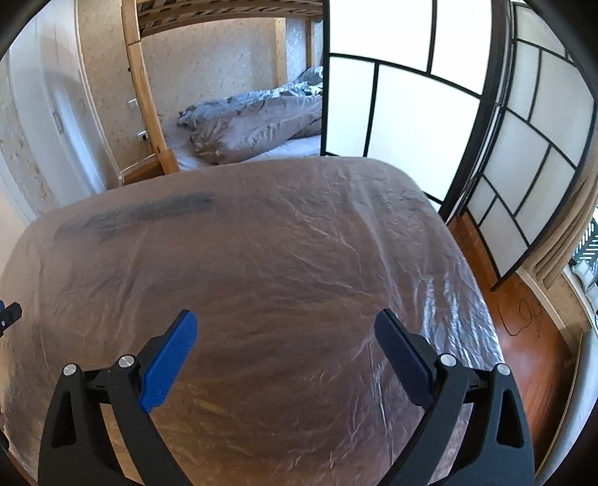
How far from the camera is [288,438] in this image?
93 millimetres

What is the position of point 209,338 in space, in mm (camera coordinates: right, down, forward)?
(-50, 54, 131)

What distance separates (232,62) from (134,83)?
1.866m

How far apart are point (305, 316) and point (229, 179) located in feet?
0.552

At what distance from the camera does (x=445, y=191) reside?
85.9 cm

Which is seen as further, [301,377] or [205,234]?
[205,234]

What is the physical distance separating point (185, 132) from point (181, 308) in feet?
5.800

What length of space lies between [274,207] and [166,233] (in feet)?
0.337

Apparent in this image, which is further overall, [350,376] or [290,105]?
[290,105]

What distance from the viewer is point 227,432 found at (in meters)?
0.095

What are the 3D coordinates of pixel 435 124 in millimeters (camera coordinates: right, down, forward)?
(596, -519, 690)

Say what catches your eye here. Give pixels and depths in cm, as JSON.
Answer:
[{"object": "paned screen", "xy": [429, 112], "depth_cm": 66.9}]

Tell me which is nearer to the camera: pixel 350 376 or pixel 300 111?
pixel 350 376

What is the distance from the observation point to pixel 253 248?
0.572 ft

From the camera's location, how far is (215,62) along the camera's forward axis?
1767 millimetres

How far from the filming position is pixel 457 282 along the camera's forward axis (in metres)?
0.144

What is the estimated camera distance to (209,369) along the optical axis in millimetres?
118

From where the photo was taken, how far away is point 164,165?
752mm
